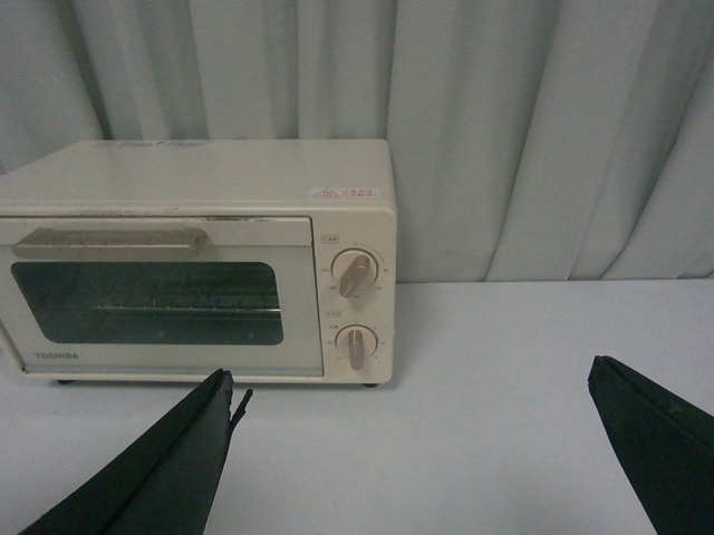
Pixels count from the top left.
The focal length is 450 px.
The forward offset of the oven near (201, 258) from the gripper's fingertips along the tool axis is 23 centimetres.
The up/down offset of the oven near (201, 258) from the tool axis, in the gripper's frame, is 10 centimetres down.
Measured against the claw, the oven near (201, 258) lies left.
